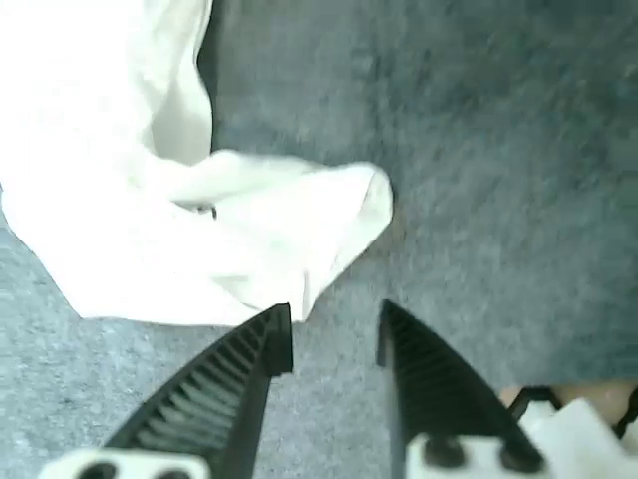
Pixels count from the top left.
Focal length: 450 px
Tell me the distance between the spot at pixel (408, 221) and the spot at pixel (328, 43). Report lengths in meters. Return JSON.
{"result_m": 0.094}
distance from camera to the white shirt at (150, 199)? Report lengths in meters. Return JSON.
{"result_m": 0.210}
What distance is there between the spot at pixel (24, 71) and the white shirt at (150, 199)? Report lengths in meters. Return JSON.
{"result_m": 0.086}
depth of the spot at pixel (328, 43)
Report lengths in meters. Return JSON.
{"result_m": 0.214}
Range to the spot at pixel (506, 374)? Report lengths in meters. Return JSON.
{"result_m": 0.234}
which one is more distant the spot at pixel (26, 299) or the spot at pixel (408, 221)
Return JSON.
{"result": "spot at pixel (26, 299)"}
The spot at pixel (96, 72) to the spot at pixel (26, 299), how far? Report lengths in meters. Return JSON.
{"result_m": 0.156}
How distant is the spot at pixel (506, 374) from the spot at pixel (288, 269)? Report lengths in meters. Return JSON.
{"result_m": 0.125}
